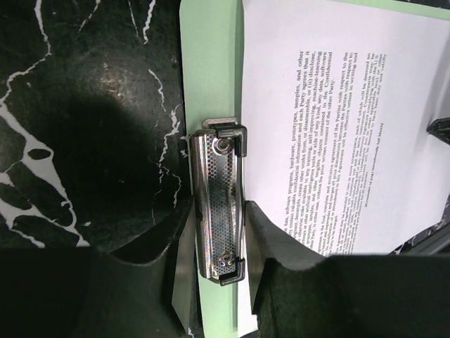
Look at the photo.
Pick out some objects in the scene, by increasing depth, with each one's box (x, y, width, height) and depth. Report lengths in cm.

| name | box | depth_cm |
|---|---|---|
| green folder | [180, 0, 270, 338] | 12.7 |
| black plastic part | [214, 125, 34, 32] | 13.2 |
| white printed paper | [242, 0, 208, 256] | 18.2 |

